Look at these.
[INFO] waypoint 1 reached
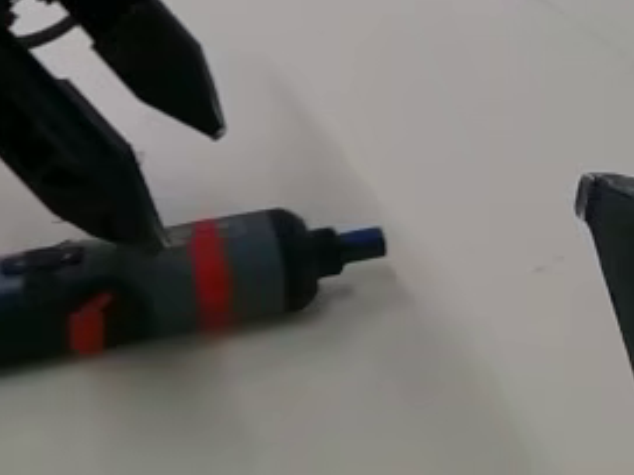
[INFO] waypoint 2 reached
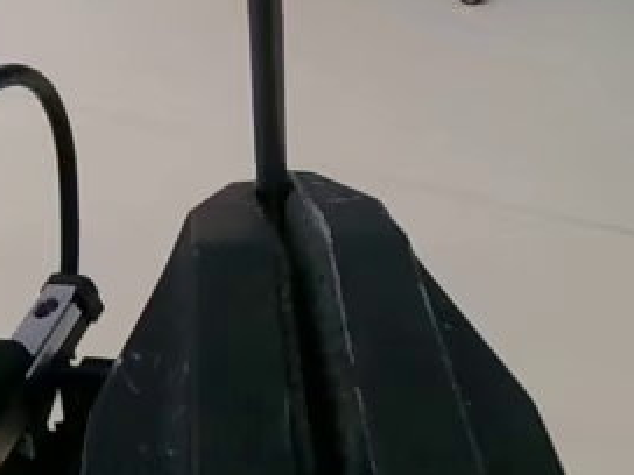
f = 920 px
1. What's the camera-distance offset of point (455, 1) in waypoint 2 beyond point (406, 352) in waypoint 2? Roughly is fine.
Depth-wise, point (455, 1) in waypoint 2 exceeds point (406, 352) in waypoint 2 by 427 mm.
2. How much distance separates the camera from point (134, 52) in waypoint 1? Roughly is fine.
Looking through the camera, point (134, 52) in waypoint 1 is about 295 mm away.
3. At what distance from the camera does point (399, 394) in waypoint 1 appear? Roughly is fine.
The z-distance from the camera to point (399, 394) in waypoint 1 is 275 mm.
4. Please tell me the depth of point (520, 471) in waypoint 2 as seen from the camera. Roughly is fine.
The camera is separated from point (520, 471) in waypoint 2 by 65 mm.
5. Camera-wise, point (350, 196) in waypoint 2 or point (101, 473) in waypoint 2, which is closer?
Of point (350, 196) in waypoint 2 and point (101, 473) in waypoint 2, the camera is closer to point (101, 473) in waypoint 2.
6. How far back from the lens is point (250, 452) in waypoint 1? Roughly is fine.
The camera is separated from point (250, 452) in waypoint 1 by 259 mm.
